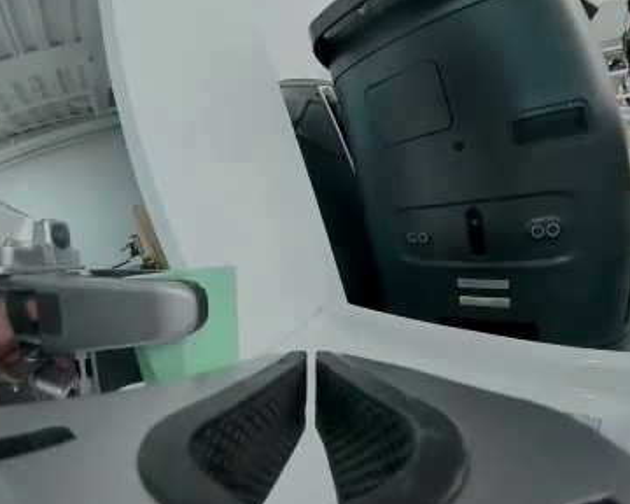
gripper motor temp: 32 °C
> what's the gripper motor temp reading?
The gripper motor temp reads 32 °C.
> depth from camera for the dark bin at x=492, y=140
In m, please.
0.344 m
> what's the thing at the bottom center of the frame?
It's a pair of dark gripper fingers with textured inner pads.
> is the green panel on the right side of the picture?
No, the green panel is on the left side.
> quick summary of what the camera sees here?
A gripper with dark textured fingers points at a white surface with a large dark molded plastic object at upper right, a white panel beside it, and a grey device and green panel on the left.
